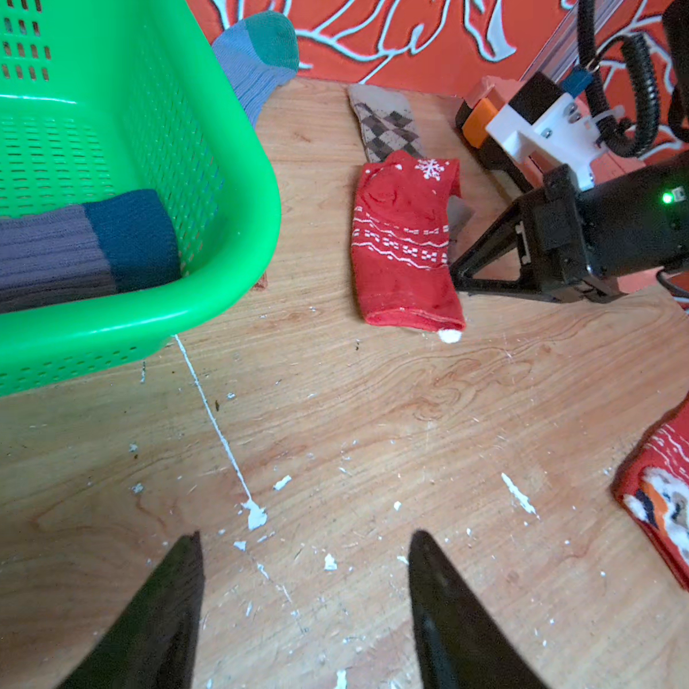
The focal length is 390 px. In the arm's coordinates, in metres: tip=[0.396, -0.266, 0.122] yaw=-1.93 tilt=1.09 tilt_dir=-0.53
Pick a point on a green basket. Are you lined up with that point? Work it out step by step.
Green basket: at (232, 285)
Going straight down, the gripper lands at: (228, 579)
Error right in the picture ≈ -0.024 m
Error up in the picture ≈ 0.076 m
Picture right, in the arm's axes = (cos(yaw), sin(yaw)) = (cos(-1.93), sin(-1.93)) = (-0.352, -0.936)
Picture up, in the arm's axes = (-sin(yaw), cos(yaw)) = (0.936, -0.352)
Move = error right · picture right + error up · picture up = -0.024 · (-0.352, -0.936) + 0.076 · (0.936, -0.352) = (0.080, -0.004) m
Target = tip + move = (0.396, -0.266) + (0.080, -0.004) = (0.476, -0.270) m
Distance to move = √(0.080² + (-0.004)²) = 0.080 m
Lined up (within 0.02 m)? 0.080 ≥ 0.02, so no
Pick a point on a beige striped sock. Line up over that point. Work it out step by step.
Beige striped sock: at (11, 262)
Going straight down, the gripper lands at: (228, 579)
Error right in the picture ≈ -0.123 m
Error up in the picture ≈ 0.120 m
Picture right, in the arm's axes = (cos(yaw), sin(yaw)) = (cos(-1.93), sin(-1.93)) = (-0.352, -0.936)
Picture up, in the arm's axes = (-sin(yaw), cos(yaw)) = (0.936, -0.352)
Move = error right · picture right + error up · picture up = -0.123 · (-0.352, -0.936) + 0.120 · (0.936, -0.352) = (0.156, 0.073) m
Target = tip + move = (0.396, -0.266) + (0.156, 0.073) = (0.552, -0.193) m
Distance to move = √(0.156² + 0.073²) = 0.172 m
Already lined up (within 0.02 m)? 0.172 ≥ 0.02, so no
